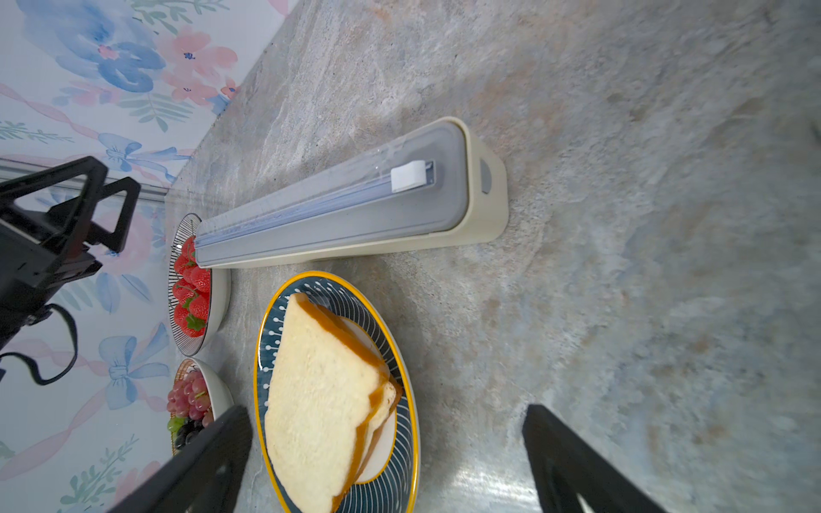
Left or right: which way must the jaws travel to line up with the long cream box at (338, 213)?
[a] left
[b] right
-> [a] left
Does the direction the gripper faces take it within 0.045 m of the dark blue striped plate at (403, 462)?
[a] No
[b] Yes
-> [a] No
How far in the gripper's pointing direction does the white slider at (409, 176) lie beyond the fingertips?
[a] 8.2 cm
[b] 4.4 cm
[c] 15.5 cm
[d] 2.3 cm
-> [a] 8.2 cm
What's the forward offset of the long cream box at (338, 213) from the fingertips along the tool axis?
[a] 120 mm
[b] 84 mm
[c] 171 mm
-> [a] 120 mm
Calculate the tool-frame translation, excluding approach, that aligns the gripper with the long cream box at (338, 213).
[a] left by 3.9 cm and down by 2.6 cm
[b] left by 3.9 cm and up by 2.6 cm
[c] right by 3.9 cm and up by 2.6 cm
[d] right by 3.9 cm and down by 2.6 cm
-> [b] left by 3.9 cm and up by 2.6 cm
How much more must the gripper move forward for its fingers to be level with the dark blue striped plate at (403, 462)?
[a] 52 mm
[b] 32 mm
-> [a] 52 mm
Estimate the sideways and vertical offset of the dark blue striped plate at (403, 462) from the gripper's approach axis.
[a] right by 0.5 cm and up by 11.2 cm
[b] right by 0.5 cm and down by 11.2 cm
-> [b] right by 0.5 cm and down by 11.2 cm
